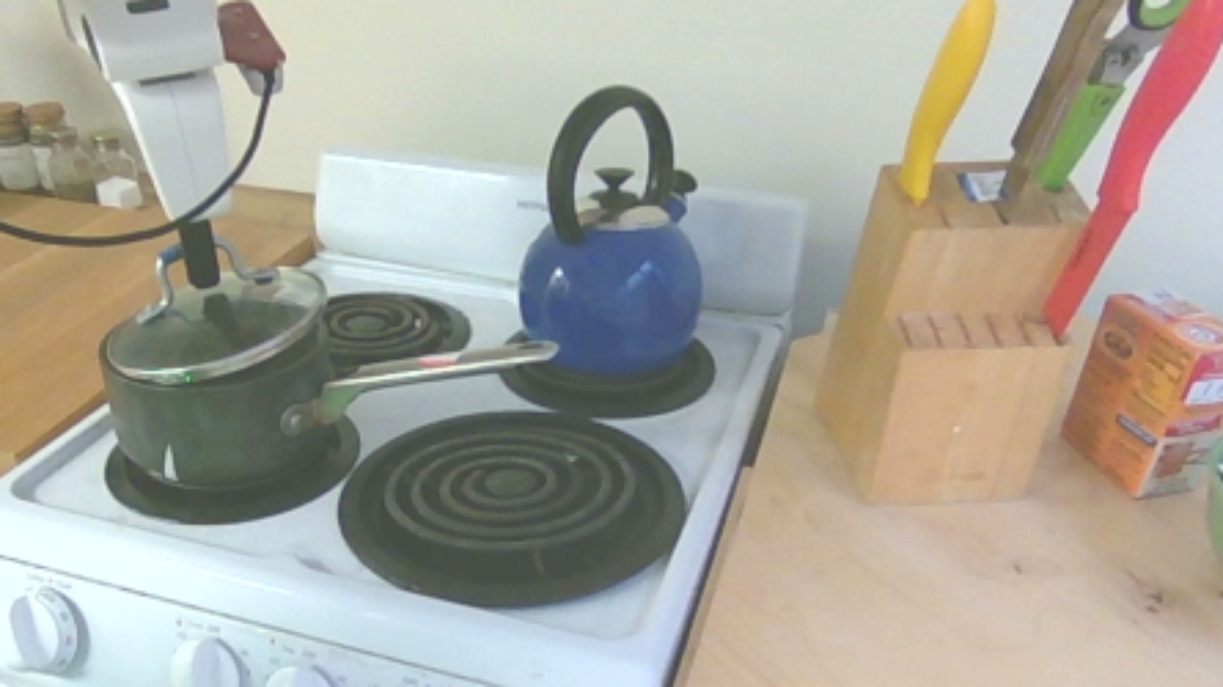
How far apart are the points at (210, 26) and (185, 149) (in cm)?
6.4
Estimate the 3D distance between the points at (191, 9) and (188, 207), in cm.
10.1
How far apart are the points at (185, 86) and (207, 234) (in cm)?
14.4
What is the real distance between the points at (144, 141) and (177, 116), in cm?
2.2
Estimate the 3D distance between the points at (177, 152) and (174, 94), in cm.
2.9
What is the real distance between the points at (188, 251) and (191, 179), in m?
0.126
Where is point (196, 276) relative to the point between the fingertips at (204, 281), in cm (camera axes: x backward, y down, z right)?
1.5, -0.1, -0.1
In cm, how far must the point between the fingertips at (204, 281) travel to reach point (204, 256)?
2.8
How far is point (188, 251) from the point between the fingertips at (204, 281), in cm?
3.5
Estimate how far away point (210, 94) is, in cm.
56.6
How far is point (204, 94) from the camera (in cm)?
56.5
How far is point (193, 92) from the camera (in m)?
0.563
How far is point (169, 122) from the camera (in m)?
0.562
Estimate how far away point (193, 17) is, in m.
0.557
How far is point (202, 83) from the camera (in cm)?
56.5
